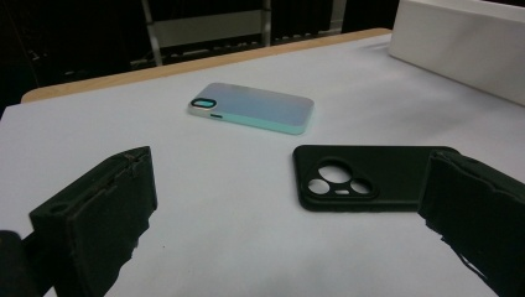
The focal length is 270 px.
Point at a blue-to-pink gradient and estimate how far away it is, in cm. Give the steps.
Location: (254, 108)
Endpoints: (197, 96), (310, 118)
Size in the image = sqrt((310 - 197)**2 + (118 - 96)**2) = 115 px
True size ~ 14.5 cm
Depth = focal length * true size / size in the image = 270 * 14.5 / 115 = 34.0 cm
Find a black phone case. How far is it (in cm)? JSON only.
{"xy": [364, 177], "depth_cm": 23.0}
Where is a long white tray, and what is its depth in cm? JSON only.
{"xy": [464, 42], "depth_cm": 37.9}
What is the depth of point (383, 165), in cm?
24.4
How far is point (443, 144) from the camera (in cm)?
28.8
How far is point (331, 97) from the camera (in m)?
0.368
